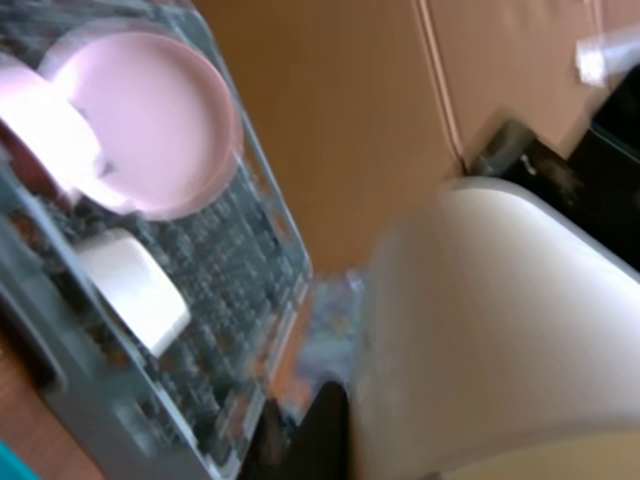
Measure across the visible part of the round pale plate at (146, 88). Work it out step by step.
Real span ≈ 19.3 cm
Edges: (119, 32), (178, 216)
Span in pixels = √((178 − 119)² + (216 − 32)²) = 193 px
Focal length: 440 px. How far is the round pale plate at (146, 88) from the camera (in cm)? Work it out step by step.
Distance from the camera = focal length × real span / span in pixels = 440 × 19.3 / 193 = 44.0 cm
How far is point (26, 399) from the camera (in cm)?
36.1
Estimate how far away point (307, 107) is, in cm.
89.2
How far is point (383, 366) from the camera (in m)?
0.076
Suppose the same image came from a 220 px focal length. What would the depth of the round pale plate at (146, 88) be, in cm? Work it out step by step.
Distance from the camera = focal length × real span / span in pixels = 220 × 19.3 / 193 = 22.0 cm
